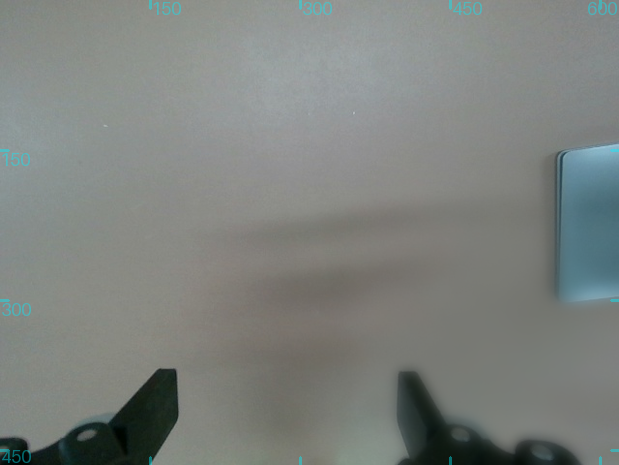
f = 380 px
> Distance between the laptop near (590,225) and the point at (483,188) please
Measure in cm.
15.0 cm.
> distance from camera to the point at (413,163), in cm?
48.7 cm.
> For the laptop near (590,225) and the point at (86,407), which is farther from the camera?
The point at (86,407).
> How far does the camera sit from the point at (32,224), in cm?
53.4 cm.
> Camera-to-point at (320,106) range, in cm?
47.5 cm.
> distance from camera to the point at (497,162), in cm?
48.2 cm.
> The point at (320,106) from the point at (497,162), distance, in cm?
24.0 cm.
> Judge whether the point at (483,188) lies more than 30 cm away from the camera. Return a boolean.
True
